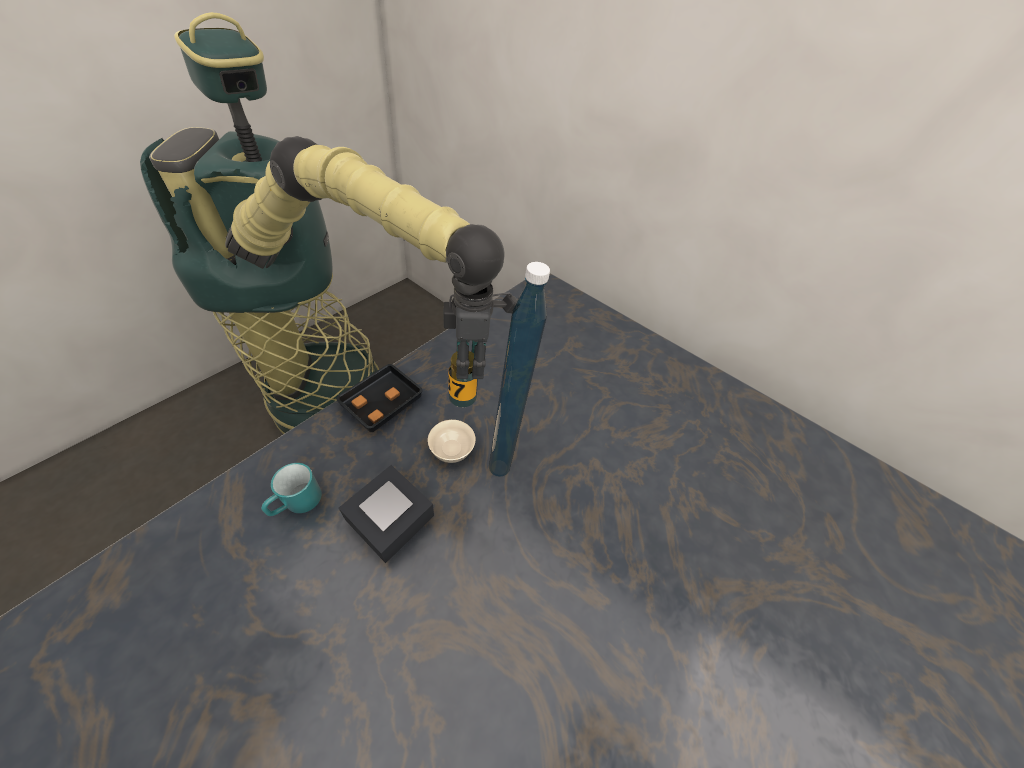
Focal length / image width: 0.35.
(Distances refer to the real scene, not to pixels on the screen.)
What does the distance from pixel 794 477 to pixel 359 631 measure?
1.168 metres

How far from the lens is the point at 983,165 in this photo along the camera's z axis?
958mm

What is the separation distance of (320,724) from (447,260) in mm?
801

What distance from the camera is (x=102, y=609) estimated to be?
0.731 m

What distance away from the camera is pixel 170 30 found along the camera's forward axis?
1.351m

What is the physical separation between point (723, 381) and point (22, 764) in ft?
5.694

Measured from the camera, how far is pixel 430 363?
1216 millimetres

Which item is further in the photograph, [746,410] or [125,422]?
[125,422]

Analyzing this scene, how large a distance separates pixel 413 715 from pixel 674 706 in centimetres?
48.4

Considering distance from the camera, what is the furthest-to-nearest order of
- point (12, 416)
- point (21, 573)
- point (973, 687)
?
point (12, 416) > point (21, 573) > point (973, 687)

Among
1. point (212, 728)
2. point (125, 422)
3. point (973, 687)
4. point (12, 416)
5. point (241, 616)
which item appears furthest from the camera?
point (125, 422)

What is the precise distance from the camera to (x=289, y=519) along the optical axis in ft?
2.861

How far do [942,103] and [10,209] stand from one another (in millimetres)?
2733

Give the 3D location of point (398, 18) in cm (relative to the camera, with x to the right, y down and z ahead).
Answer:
(-51.5, -165.8, 177.2)

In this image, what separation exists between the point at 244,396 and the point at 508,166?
181.2cm

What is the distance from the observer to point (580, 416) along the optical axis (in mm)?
1153

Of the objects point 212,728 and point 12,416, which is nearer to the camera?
point 212,728

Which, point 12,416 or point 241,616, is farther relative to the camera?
point 12,416

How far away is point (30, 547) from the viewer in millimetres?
1547

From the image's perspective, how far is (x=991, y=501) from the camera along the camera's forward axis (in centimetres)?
133.1

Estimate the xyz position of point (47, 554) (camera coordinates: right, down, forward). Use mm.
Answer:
(-1829, 671, 1539)

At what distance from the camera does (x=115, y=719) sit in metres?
0.641

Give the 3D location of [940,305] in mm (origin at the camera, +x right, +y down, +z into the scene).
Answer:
(1256, -230, 1145)
